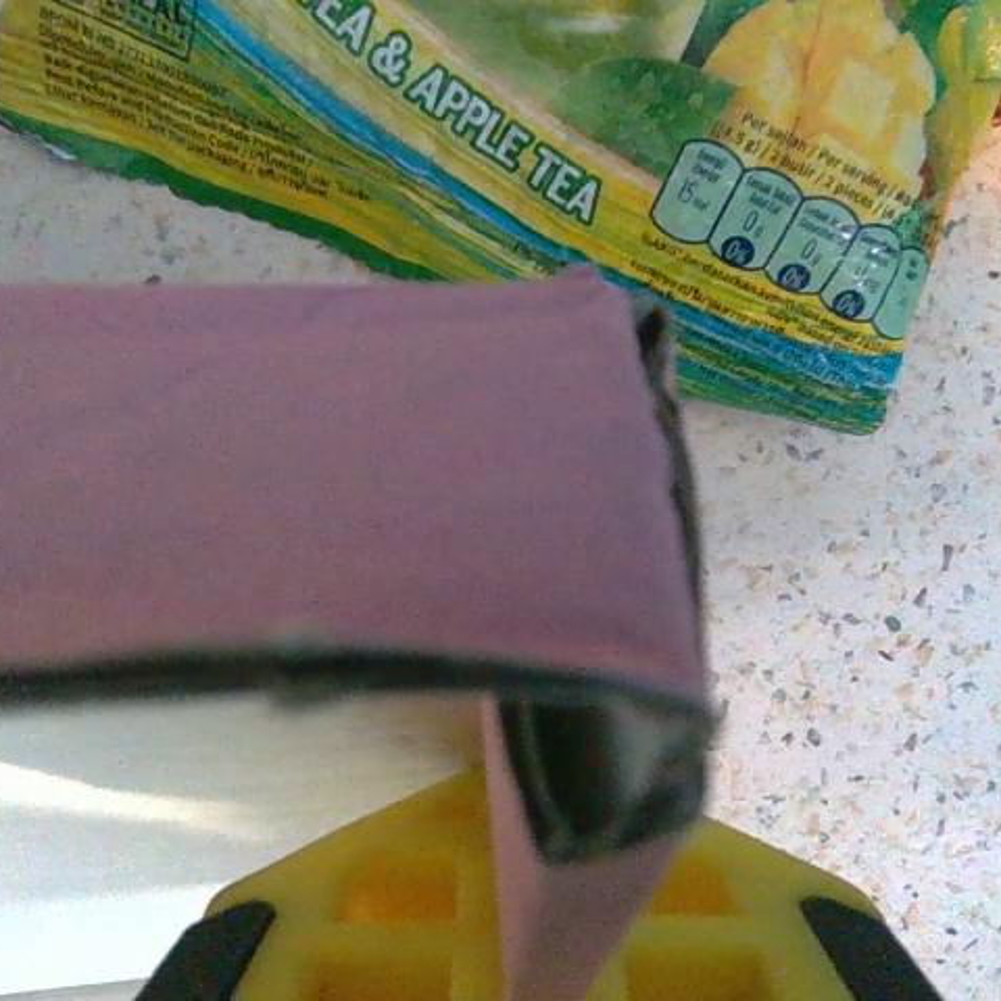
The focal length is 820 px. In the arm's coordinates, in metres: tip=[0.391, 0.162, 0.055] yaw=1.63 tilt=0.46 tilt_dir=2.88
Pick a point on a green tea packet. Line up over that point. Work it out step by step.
Green tea packet: pixel (480, 147)
Where the gripper would land: (493, 712)
Offset right in the image ~ -0.004 m
Offset up in the image ~ 0.082 m
Image right, in the arm's axes = (cos(yaw), sin(yaw)) = (cos(1.63), sin(1.63)) = (-0.059, 0.998)
Image up, in the arm's axes = (-sin(yaw), cos(yaw)) = (-0.998, -0.059)
Move = offset right * image right + offset up * image up = -0.004 * (-0.059, 0.998) + 0.082 * (-0.998, -0.059) = (-0.082, -0.009) m
New position = tip + move = (0.391, 0.162) + (-0.082, -0.009) = (0.309, 0.153) m
Distance to move = sqrt((-0.082)**2 + (-0.009)**2) = 0.082 m
Lined up to begin with (within 0.02 m)? 0.082 >= 0.02, so no
